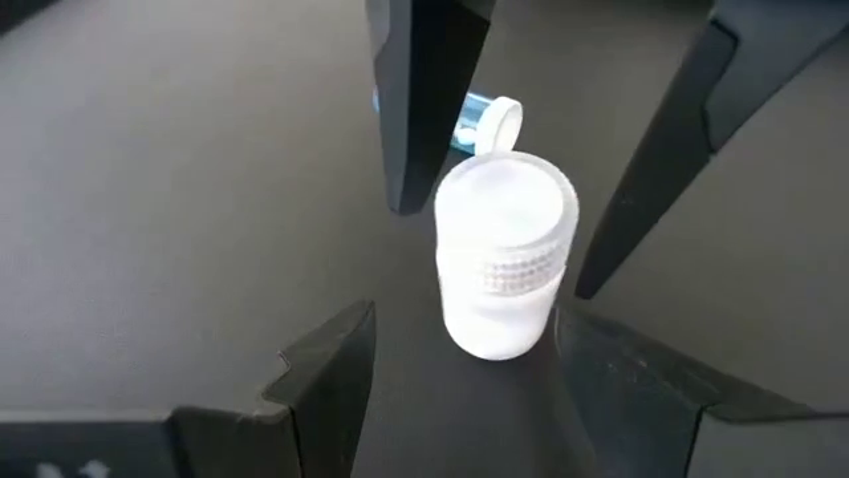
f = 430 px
| 3D dist the white medicine bottle at [504, 252] to the small teal-banded bottle at [484, 122] | 4 inches |
| the white medicine bottle at [504, 252]_width | 1 inch |
| camera depth of the white medicine bottle at [504, 252] | 3 inches |
| the small teal-banded bottle at [484, 122] distance from lens | 7 inches |
